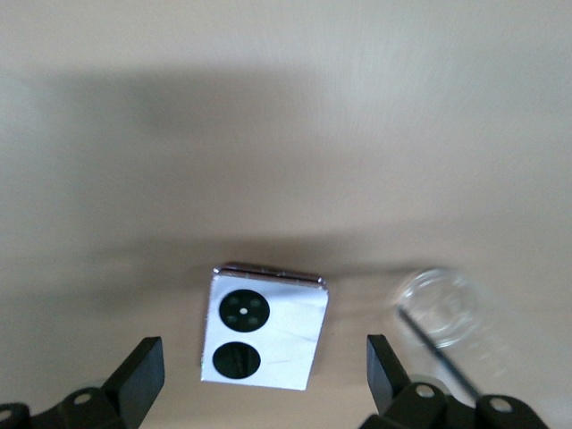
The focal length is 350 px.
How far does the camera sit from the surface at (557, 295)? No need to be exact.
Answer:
25 centimeters
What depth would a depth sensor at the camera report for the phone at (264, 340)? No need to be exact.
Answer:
24 centimeters
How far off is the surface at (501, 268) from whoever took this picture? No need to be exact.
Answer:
24 centimeters
